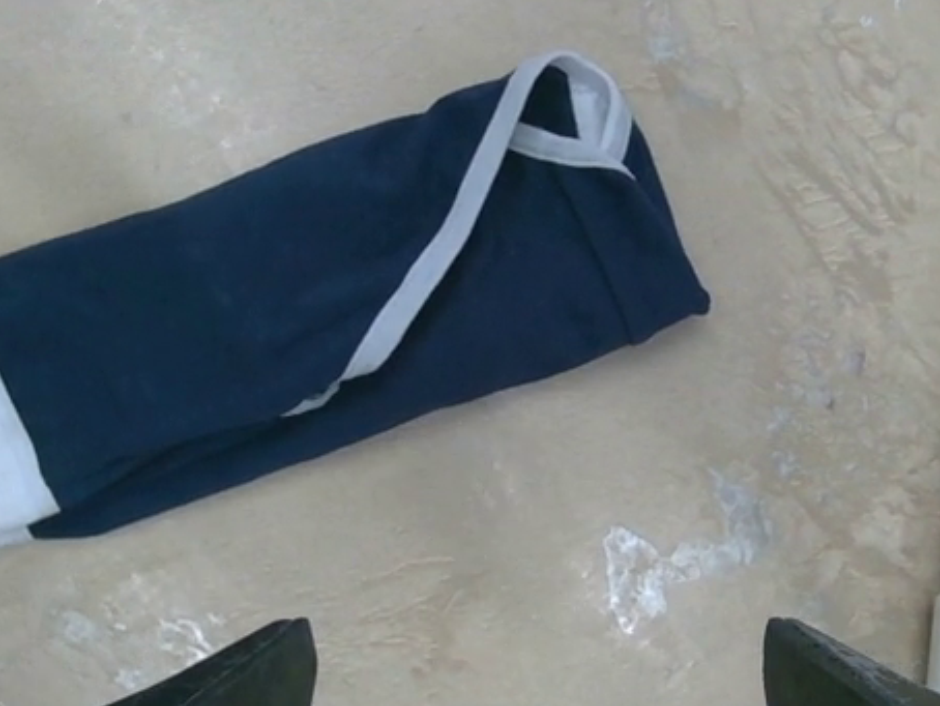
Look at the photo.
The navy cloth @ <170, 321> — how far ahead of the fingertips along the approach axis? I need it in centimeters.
About 11.4 centimeters

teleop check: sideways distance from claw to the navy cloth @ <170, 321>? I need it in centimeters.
Left by 9.9 centimeters

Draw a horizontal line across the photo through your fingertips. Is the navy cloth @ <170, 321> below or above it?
Above

